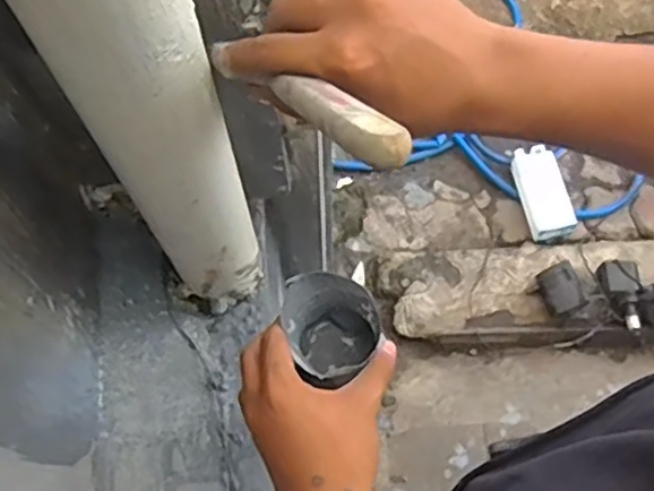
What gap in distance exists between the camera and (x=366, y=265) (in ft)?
5.117

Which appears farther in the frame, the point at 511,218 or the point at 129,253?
the point at 511,218

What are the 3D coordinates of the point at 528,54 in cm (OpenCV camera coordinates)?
(10.1, -9.5, 34.2)

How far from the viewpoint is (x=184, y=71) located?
35.7 cm

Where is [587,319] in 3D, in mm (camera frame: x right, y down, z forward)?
(555, 157, 1482)

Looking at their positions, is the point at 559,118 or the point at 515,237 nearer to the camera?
the point at 559,118

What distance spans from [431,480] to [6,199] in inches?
45.85

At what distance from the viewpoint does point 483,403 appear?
1.462m

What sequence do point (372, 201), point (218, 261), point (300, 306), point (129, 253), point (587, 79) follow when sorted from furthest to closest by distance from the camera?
point (372, 201), point (129, 253), point (218, 261), point (300, 306), point (587, 79)

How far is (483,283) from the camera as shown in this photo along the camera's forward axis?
149.4 cm

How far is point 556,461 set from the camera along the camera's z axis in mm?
530

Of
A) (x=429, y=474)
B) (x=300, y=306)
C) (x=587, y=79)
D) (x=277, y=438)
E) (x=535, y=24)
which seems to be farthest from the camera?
(x=535, y=24)

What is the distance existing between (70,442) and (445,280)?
1064 mm

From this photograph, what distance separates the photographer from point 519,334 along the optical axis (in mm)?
1479

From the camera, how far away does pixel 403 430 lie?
4.767ft

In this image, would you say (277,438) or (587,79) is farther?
(277,438)

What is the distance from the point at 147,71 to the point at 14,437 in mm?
251

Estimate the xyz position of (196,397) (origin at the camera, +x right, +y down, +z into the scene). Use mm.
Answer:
(-115, 135, 649)

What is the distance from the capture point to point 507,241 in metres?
1.566

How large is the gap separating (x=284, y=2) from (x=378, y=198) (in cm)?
128.9

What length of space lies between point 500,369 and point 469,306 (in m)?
0.147

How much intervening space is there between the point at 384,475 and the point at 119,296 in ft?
2.976

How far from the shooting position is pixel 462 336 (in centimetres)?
146.5
